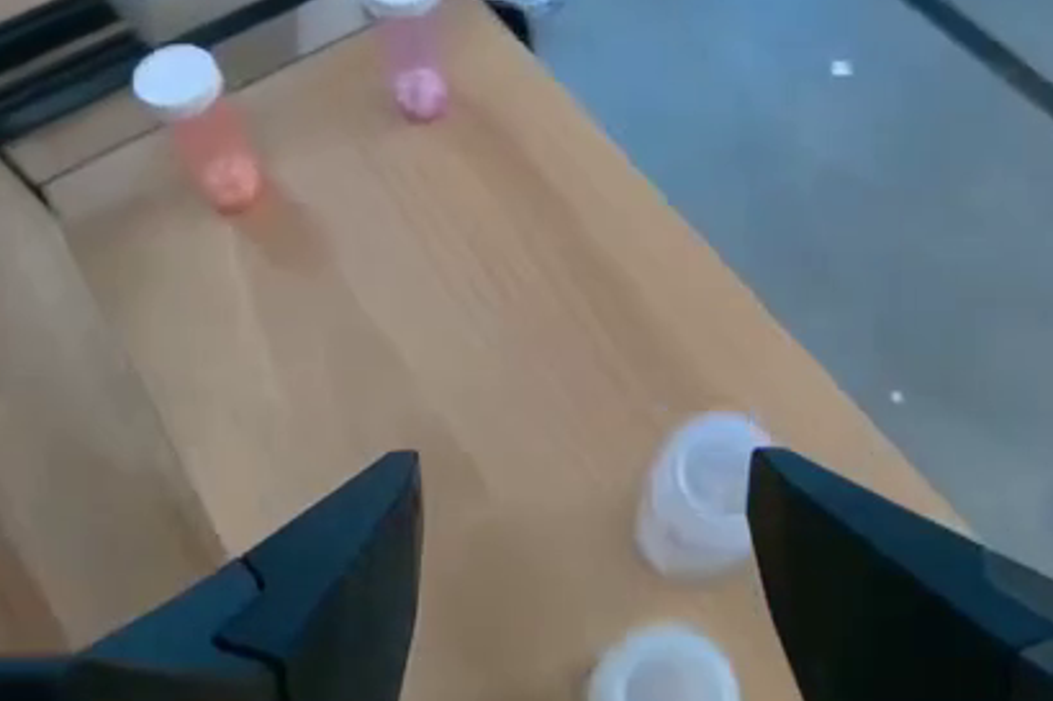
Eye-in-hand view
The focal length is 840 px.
Give me the width of the pink bottle at (175, 78), please. (in cm) Format: JSON
=> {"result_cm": 2.3}
How long do you think the pink bottle at (175, 78) is (cm)? Format: JSON
=> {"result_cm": 6.2}
please estimate depth for the pink bottle at (175, 78)
(in cm) Format: JSON
=> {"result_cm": 26.6}
